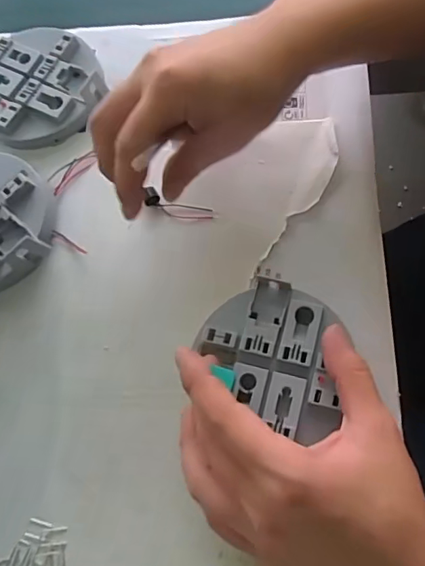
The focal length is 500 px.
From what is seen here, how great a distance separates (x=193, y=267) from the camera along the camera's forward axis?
0.36 meters

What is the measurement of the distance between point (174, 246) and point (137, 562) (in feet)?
0.64

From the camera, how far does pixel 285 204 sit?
1.166 feet

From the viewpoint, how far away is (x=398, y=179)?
3.790ft

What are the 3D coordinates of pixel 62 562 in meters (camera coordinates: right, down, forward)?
(-0.083, 0.159, 0.322)

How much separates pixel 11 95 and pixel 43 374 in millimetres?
213

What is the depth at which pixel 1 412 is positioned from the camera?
0.35 meters

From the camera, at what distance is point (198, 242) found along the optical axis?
0.36 meters

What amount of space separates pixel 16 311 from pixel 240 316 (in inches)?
6.25

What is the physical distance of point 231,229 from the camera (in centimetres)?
36.2

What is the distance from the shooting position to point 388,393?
12.05 inches

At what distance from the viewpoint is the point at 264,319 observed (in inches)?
12.61

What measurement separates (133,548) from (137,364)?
10.5cm

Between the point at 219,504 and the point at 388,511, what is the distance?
0.289 ft

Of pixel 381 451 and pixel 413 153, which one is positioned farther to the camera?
pixel 413 153

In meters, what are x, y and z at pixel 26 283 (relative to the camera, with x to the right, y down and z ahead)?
(-0.127, -0.003, 0.376)

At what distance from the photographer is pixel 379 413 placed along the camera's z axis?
0.27m

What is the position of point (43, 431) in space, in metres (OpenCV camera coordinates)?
(-0.102, 0.091, 0.346)

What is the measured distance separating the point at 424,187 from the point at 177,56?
1021 millimetres

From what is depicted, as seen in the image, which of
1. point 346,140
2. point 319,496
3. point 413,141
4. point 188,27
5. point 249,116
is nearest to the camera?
point 319,496

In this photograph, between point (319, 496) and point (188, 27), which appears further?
point (188, 27)

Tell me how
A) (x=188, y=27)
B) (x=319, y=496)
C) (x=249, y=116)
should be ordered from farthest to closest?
1. (x=188, y=27)
2. (x=249, y=116)
3. (x=319, y=496)

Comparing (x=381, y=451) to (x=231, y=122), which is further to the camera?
(x=231, y=122)
